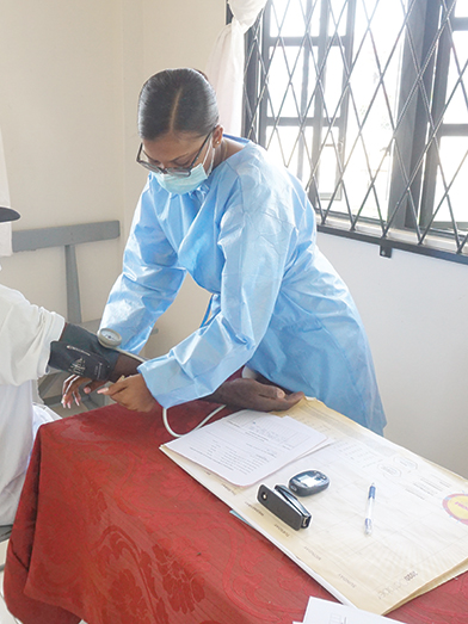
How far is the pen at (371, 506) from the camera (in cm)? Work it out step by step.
Edge pixels: (372, 484), (367, 535)
Physical span across the line of sight ≈ 8.2 cm
Span in pixels = sqrt((372 - 367)^2 + (535 - 484)^2) = 51 px
Focal length ≈ 600 px
Depth = focal length * physical span / span in pixels = 600 * 8.2 / 51 = 96.5 cm
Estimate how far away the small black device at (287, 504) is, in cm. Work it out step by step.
Edge pixels: (260, 485), (309, 525)
Physical span across the line of sight ≈ 9.8 cm
Span in pixels = sqrt((309 - 260)^2 + (525 - 485)^2) = 63 px
Depth = focal length * physical span / span in pixels = 600 * 9.8 / 63 = 93.3 cm
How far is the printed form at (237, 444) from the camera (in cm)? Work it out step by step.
Edge pixels: (164, 447), (329, 442)
Physical span across the line of sight ≈ 31.2 cm
Span in pixels = sqrt((329 - 164)^2 + (447 - 442)^2) = 165 px
Depth = focal length * physical span / span in pixels = 600 * 31.2 / 165 = 113.5 cm
